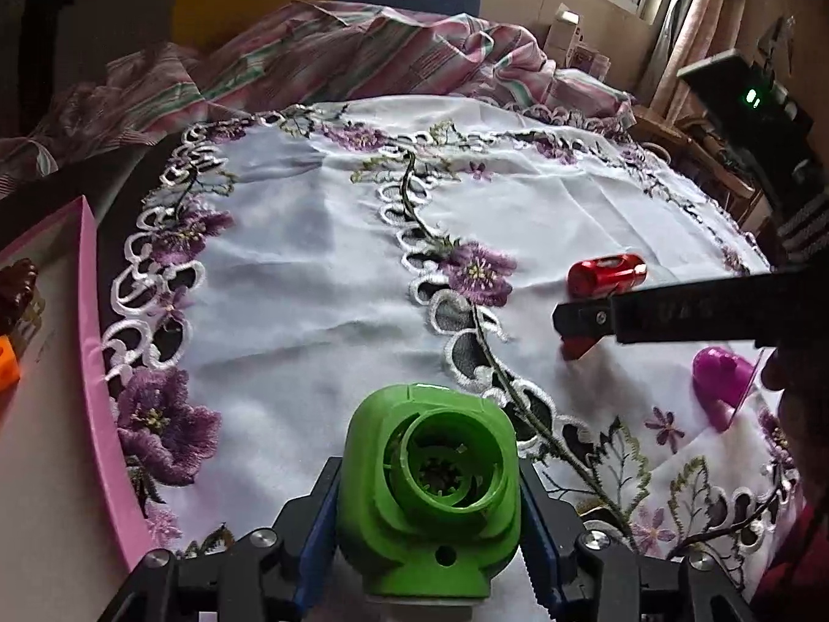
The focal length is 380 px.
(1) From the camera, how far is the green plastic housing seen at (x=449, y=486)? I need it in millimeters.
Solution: Looks like 95 millimeters.
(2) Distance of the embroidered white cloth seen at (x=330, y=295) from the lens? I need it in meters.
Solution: 0.190 meters, roughly.
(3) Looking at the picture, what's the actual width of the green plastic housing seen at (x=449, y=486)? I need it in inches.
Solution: Roughly 1.8 inches.
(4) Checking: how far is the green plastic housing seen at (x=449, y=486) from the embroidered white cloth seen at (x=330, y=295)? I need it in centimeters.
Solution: Just about 12.9 centimeters.
